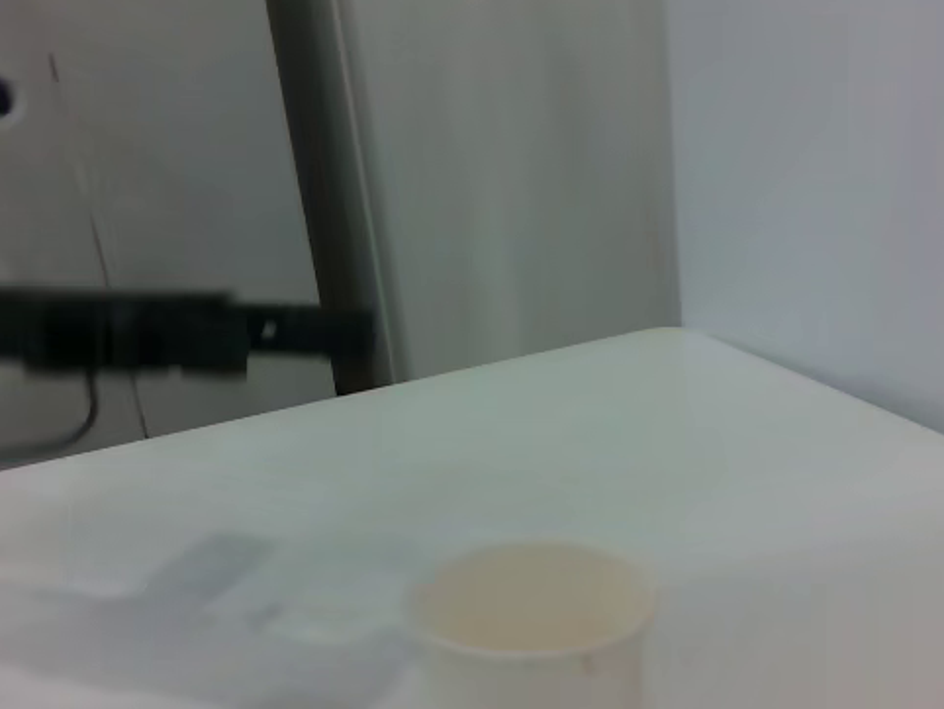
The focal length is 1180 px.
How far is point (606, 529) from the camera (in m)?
0.57
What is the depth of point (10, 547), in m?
0.62
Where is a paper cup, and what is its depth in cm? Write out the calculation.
Position in the image: (527, 627)
Opposite edges: (437, 707), (639, 707)
Size in pixels = 639 - 437 = 202 px
Physical size ≈ 5.9 cm
Depth = focal length · physical size / size in pixels = 1180 · 5.9 / 202 = 34.5 cm
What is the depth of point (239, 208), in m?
1.83
